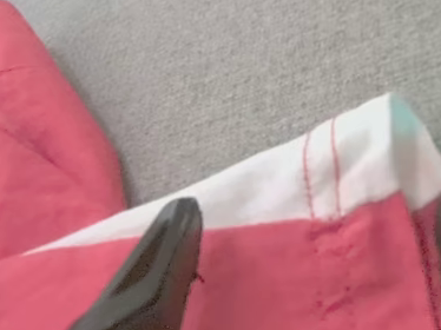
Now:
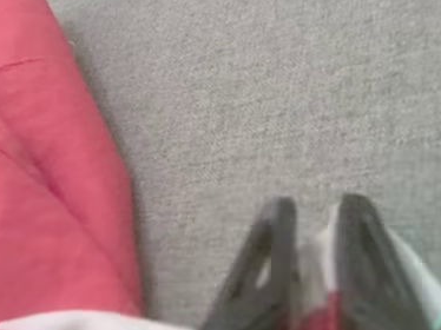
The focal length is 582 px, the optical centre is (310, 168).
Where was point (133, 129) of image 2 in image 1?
[117, 119]
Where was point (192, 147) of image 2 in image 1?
[171, 122]
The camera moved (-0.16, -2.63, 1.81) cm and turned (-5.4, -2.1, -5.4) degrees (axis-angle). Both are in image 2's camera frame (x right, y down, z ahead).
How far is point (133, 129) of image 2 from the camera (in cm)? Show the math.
Match in image 1: (117, 119)
Lens distortion: small
With the camera's turn undone = (117, 119) rotated by (5.4, 2.1, 5.4) degrees = (146, 47)
Parallax in y = 47 − 129 = -82 px
Pixels from centre = 47 − 168 = -121 px
Depth = (focal length × move down − pixels from centre × move ahead) ÷ parallax = (582 × (-2.63) − (-121) × 1.81) ÷ (-82) = (-1530.66 − (-219.01)) ÷ (-82) = -1311.65 ÷ (-82) = 16.0 cm
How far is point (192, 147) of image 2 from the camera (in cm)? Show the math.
Match in image 1: (171, 122)
Lens distortion: small
With the camera's turn undone = (171, 122) rotated by (5.4, 2.1, 5.4) degrees = (199, 55)
Parallax in y = 55 − 147 = -92 px
Pixels from centre = 55 − 168 = -113 px
Depth = (focal length × move down − pixels from centre × move ahead) ÷ parallax = (582 × (-2.63) − (-113) × 1.81) ÷ (-92) = (-1530.66 − (-204.53)) ÷ (-92) = -1326.13 ÷ (-92) = 14.4 cm
